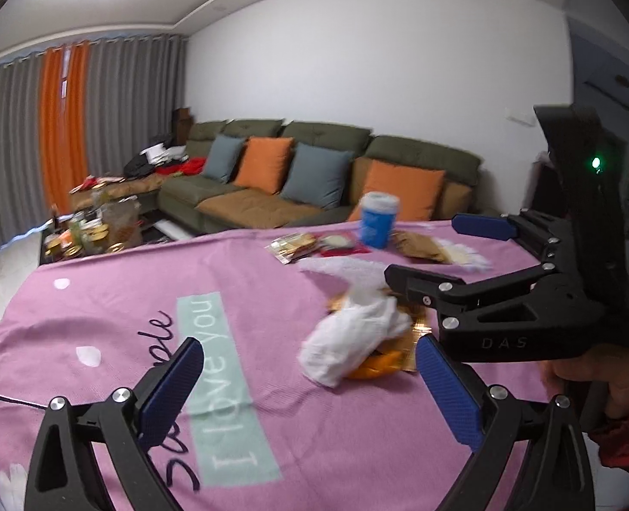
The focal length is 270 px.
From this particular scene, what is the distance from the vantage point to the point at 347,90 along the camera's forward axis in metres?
1.67

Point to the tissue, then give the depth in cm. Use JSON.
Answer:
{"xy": [350, 333], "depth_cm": 19.3}

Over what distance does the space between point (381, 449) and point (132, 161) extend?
298.0cm

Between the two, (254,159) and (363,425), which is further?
(254,159)

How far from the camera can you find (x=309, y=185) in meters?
1.54

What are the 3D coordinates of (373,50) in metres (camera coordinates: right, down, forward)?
(0.423, -1.448, 1.424)

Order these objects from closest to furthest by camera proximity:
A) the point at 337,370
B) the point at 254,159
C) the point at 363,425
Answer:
the point at 363,425
the point at 337,370
the point at 254,159

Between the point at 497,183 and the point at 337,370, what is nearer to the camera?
the point at 337,370

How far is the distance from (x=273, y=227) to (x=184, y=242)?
0.90 metres

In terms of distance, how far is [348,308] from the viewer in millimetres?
222

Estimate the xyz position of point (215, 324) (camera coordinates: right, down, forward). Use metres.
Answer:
(-0.091, 0.063, 0.226)

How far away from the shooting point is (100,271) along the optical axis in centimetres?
26.4

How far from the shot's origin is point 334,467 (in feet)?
0.41

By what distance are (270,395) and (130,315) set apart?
16.3 centimetres

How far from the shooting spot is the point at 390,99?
150.5 centimetres

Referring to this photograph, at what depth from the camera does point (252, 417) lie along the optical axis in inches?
5.95

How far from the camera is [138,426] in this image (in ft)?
0.17

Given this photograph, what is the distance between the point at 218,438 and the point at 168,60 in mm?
4121
